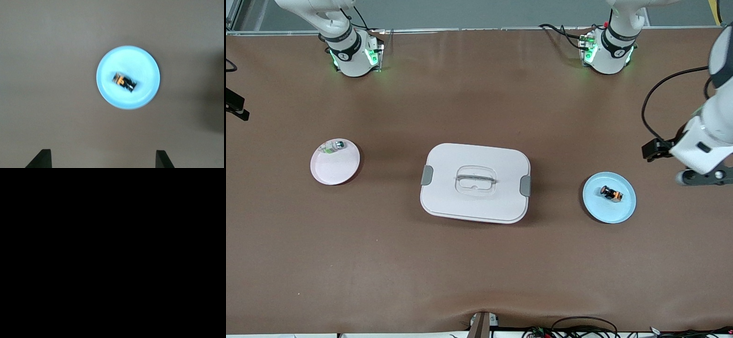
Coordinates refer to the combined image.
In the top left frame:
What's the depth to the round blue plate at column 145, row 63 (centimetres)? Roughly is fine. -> 51
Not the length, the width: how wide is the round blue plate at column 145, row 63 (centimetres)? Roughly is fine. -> 19
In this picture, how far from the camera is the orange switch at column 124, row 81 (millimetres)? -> 500
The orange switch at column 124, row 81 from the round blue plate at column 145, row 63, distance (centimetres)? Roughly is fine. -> 8
